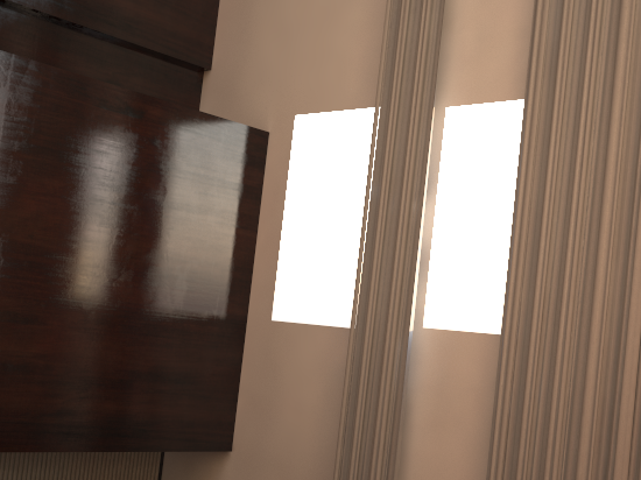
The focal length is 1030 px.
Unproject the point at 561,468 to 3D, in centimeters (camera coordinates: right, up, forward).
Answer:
(98, -94, 416)

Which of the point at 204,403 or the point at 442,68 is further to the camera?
the point at 204,403

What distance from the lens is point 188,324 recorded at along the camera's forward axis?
5442mm

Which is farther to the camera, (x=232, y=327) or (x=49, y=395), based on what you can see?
(x=232, y=327)

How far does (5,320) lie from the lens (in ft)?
15.5

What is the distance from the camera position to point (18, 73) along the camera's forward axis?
475cm

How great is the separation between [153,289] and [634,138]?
2493 millimetres

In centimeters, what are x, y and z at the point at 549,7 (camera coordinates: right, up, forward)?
(101, 102, 454)

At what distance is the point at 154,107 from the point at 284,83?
85 cm

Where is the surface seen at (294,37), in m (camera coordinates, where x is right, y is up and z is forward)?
(-0.14, 1.12, 5.80)

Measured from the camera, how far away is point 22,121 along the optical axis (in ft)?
15.7

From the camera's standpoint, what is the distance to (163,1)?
604 cm

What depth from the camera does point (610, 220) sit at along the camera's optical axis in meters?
4.12

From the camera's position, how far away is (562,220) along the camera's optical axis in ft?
14.2

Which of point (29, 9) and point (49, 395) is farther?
point (29, 9)

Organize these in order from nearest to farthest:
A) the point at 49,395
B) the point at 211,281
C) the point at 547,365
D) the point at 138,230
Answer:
the point at 547,365
the point at 49,395
the point at 138,230
the point at 211,281

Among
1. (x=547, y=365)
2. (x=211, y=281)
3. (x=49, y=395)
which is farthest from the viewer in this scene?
(x=211, y=281)

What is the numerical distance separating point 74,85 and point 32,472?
2045 mm

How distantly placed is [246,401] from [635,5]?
2.88 meters

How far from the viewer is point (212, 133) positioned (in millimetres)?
5547

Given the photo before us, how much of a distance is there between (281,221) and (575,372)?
80.0 inches

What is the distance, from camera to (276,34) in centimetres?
591

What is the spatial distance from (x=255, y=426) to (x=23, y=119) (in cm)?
200
